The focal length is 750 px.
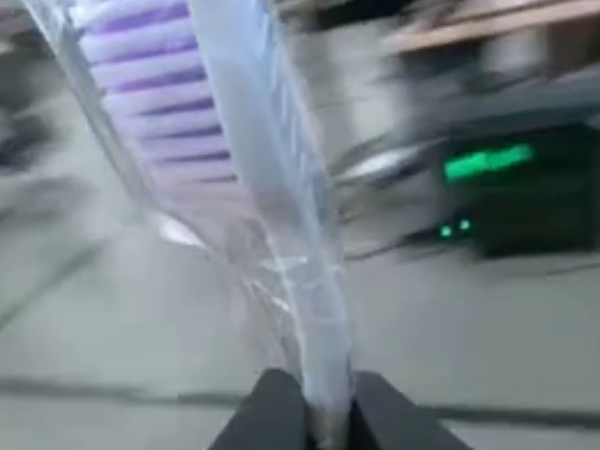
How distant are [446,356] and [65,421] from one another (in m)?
1.34

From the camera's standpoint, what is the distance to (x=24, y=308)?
364.9cm

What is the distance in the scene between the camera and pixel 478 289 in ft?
8.77

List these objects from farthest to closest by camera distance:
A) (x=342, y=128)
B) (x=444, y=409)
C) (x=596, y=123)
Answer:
(x=342, y=128) > (x=596, y=123) > (x=444, y=409)

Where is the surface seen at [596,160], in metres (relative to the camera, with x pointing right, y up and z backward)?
(0.995, 0.214, -2.621)

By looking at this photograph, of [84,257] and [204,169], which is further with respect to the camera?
[84,257]

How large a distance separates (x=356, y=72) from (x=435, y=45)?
3.861ft

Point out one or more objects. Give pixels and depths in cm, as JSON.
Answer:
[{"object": "wrapped purple-bristled toothbrush", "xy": [171, 77], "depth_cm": 8.5}]

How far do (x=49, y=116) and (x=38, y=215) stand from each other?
70.4 cm

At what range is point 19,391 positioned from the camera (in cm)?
289.0

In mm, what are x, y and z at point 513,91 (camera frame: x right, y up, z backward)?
(785, 492, -2880)

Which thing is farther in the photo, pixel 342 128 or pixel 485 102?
pixel 342 128

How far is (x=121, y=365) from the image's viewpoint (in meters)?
2.86

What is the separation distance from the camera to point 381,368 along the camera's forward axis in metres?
2.39

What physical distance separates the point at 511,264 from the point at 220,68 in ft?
9.24

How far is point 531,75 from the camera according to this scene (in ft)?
9.95

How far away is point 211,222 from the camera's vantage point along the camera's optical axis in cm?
9.3

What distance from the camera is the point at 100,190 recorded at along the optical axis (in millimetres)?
5156
